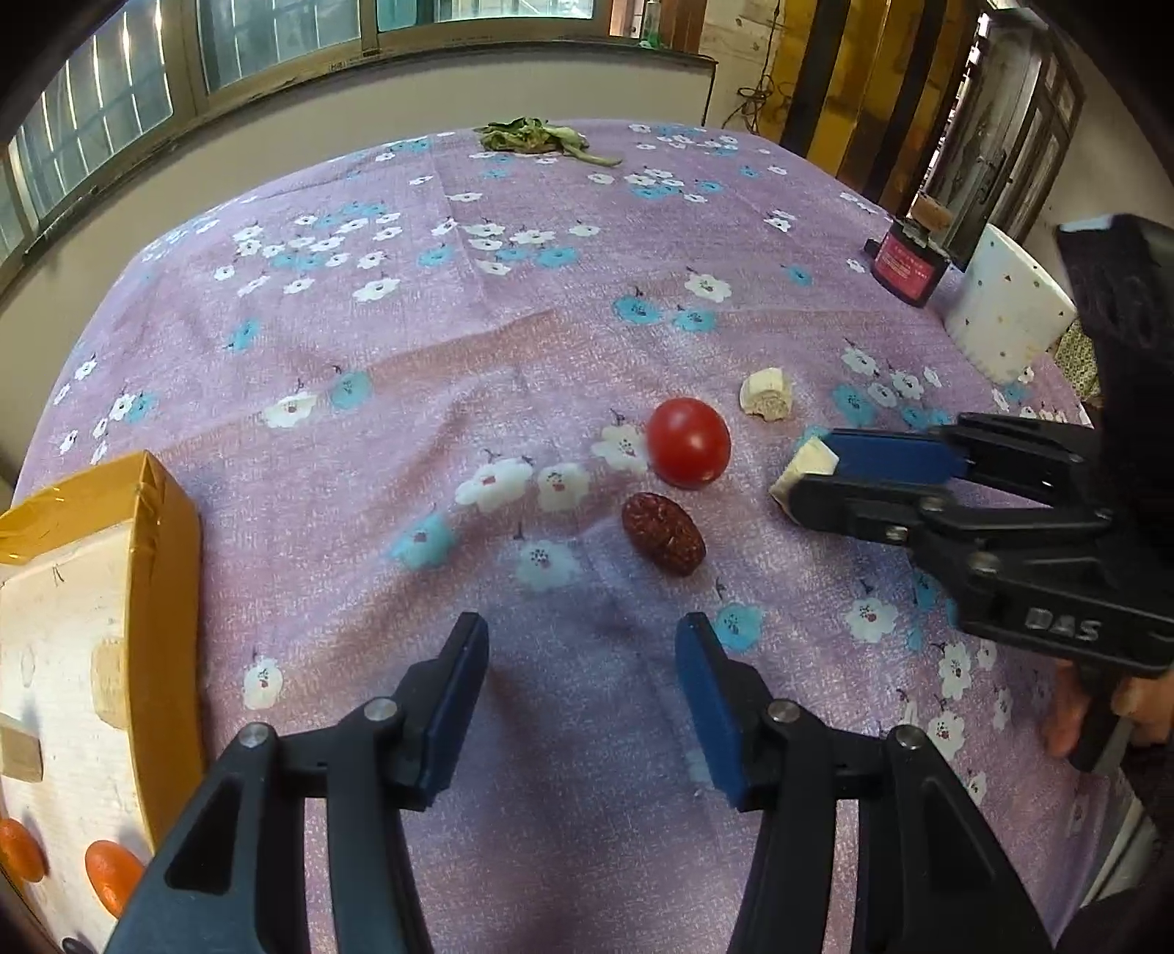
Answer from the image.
Would moving the purple flowered cloth at (397, 369) left or right bring it to the horizontal centre of the image? -> Right.
Versus the dark wrinkled fruit at (658, 525), is the purple flowered cloth at (397, 369) further right or further left in the image? -> Left.
Moving the dark wrinkled fruit at (658, 525) toward the purple flowered cloth at (397, 369): up or down, as seen in the picture? -> Up.
Robot gripper fingers open to 7 mm: is the dark wrinkled fruit at (658, 525) narrow enough to fit between them? -> No.
